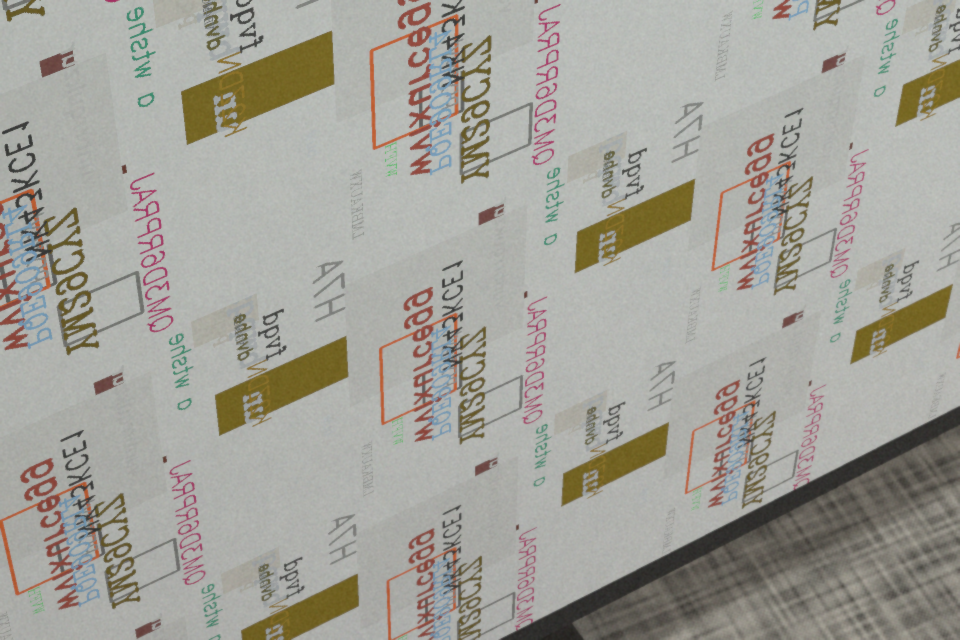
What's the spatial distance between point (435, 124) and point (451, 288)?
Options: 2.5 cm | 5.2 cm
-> 5.2 cm
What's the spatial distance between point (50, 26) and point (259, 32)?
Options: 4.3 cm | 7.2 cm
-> 4.3 cm
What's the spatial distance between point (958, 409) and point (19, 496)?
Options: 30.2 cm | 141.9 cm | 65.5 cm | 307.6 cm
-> 30.2 cm
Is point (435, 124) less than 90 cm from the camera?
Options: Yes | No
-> Yes
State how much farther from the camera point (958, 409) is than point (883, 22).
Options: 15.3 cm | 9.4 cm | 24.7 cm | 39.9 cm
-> 15.3 cm
